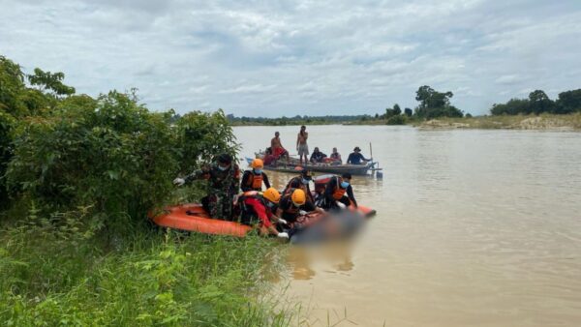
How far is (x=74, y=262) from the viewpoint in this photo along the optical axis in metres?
4.99

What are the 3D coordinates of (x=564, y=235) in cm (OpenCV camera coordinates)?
(491, 129, 837)

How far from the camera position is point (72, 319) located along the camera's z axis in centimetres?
338

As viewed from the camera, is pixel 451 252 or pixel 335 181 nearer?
pixel 451 252

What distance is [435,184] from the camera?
14852 millimetres

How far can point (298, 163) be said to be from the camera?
59.8 feet

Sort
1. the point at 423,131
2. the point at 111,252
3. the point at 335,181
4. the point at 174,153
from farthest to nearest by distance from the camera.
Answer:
the point at 423,131 > the point at 335,181 > the point at 174,153 > the point at 111,252

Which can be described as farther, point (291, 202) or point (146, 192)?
point (291, 202)

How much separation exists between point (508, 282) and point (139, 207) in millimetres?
5150

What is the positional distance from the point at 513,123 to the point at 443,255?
50595 mm

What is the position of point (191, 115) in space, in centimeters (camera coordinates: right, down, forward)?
(-175, -85, 823)

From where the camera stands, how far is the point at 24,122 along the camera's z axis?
6.32 m

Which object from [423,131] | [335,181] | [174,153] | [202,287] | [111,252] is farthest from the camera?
[423,131]

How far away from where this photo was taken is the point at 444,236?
841 cm

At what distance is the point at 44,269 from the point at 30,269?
0.12 meters

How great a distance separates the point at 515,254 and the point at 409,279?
2.22 metres

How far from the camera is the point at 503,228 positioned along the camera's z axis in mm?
8938

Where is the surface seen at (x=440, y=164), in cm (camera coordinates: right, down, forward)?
(650, 6, 2027)

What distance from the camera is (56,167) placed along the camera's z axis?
20.1 feet

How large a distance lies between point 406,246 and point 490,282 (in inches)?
72.1

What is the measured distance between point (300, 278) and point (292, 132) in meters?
60.9

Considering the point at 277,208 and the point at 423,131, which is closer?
the point at 277,208

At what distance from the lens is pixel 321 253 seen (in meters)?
7.28
